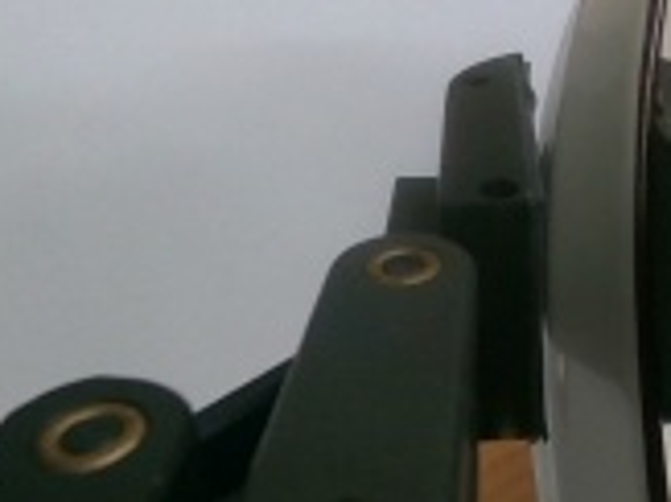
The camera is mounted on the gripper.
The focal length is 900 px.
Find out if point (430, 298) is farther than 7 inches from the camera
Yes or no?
No.
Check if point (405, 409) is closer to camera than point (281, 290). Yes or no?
Yes.
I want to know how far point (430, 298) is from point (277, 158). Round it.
~10 inches.
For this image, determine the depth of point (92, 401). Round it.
~3 inches.
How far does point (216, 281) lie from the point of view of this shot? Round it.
~12 inches.
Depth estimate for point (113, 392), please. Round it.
~3 inches.
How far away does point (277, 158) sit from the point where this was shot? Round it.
~13 inches.
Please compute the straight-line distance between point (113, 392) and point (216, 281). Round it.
~9 inches.
